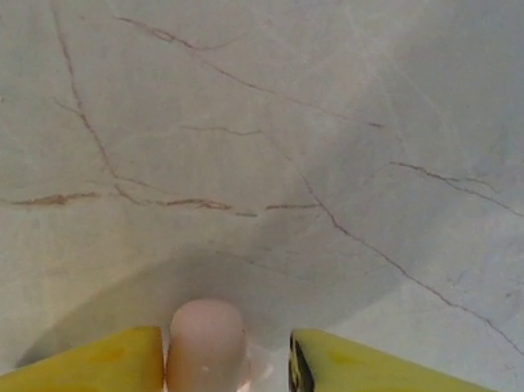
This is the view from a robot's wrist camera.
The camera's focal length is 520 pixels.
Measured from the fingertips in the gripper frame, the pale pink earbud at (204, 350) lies 4 millimeters to the left, 2 millimeters up and 1 millimeter back.
